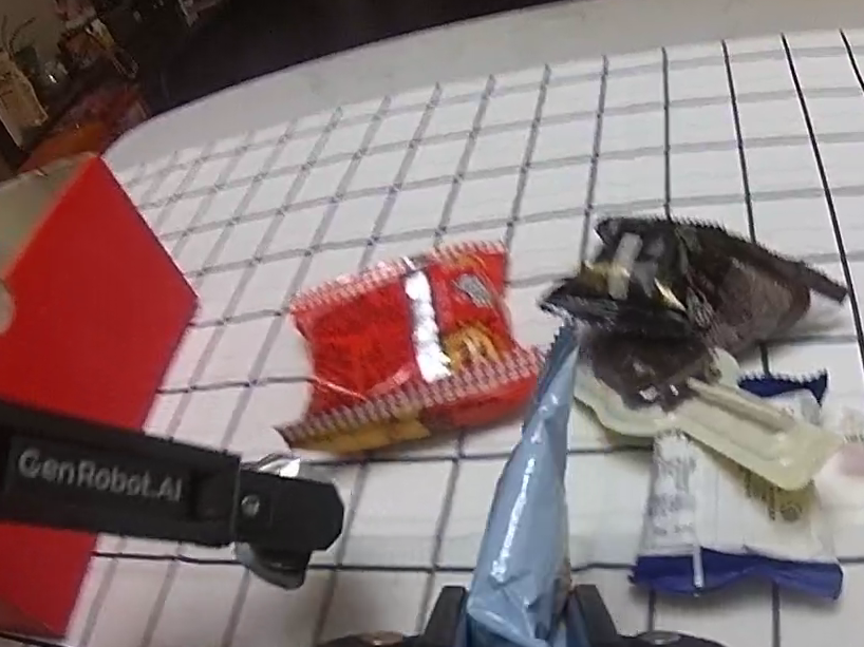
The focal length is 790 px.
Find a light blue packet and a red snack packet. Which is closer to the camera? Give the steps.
Light blue packet: pixel (522, 579), depth ~ 13.3 cm
Red snack packet: pixel (416, 351), depth ~ 28.8 cm
Comparison: 13.3 < 28.8
Closer: light blue packet
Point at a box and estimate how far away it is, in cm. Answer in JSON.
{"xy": [47, 293], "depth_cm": 29.7}
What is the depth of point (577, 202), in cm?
37.2
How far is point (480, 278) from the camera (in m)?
0.319
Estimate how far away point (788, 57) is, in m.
0.414
